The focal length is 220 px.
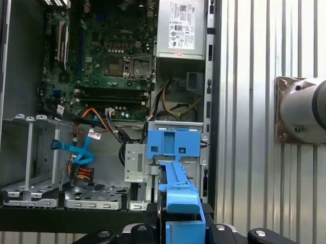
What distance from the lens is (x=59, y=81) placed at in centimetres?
49.1

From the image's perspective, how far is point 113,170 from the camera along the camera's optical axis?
1.635ft

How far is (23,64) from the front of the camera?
40.4 cm

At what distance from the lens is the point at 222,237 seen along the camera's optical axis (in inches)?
4.03

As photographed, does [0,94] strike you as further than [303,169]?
No

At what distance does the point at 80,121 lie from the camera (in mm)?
431

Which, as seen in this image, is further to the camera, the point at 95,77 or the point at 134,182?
the point at 95,77

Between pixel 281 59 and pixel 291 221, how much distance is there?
1.279 feet

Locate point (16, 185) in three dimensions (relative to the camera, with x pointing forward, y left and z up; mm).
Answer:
(372, 251, -108)

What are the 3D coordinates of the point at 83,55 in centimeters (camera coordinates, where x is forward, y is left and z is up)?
(49.8, 17.8, 14.9)

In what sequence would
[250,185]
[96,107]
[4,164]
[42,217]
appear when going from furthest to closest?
[250,185] → [96,107] → [4,164] → [42,217]

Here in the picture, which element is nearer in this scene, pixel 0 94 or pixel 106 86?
pixel 0 94

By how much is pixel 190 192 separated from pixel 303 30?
597 millimetres

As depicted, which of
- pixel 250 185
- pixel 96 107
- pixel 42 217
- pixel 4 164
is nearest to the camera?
pixel 42 217

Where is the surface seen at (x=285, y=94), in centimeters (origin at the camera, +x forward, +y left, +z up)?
(51.0, -28.4, 6.4)

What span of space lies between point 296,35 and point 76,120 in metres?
0.553

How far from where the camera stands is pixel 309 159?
20.64 inches

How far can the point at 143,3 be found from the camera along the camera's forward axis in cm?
44.1

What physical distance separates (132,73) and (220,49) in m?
0.209

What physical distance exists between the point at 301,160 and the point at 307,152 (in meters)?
0.022

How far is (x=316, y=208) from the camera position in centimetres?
51.6

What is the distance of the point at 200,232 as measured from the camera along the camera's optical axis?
4.53 inches

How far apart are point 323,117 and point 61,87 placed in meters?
0.535
